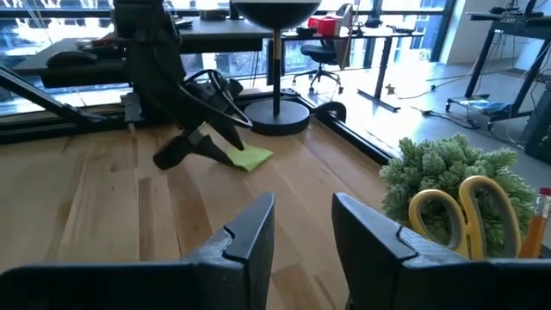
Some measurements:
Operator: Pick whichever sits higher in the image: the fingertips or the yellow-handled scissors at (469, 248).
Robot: The fingertips.
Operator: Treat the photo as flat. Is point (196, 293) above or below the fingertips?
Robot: Below.
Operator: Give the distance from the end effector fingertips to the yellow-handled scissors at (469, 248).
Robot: 0.171 m.
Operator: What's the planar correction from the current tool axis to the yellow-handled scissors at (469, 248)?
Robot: Right 0.130 m, down 0.082 m.
